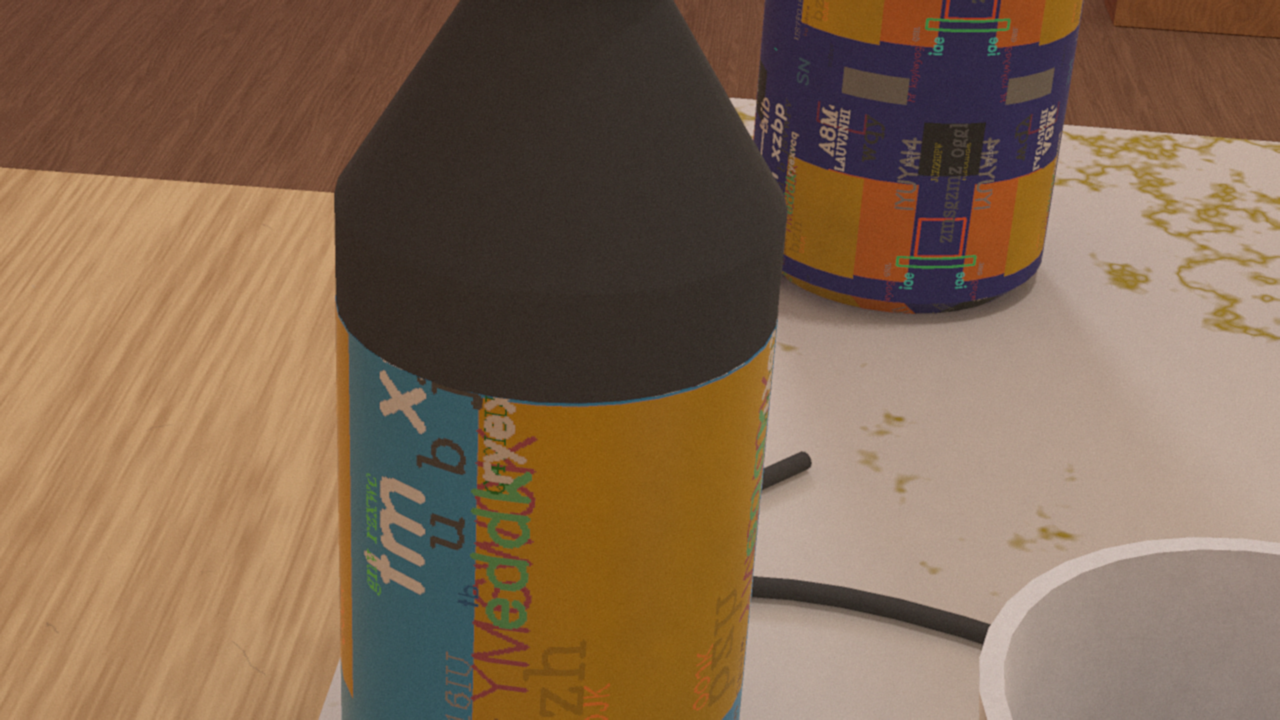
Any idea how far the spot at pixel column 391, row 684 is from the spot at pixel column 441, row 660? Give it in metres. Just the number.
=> 0.014
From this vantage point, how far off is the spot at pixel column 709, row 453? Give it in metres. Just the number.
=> 0.311
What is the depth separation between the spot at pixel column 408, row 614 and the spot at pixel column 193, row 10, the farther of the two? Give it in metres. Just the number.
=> 2.746
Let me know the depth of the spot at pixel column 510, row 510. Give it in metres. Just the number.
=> 0.305
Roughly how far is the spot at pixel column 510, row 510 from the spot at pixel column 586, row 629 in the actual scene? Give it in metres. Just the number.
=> 0.024
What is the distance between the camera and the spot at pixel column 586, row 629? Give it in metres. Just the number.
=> 0.315
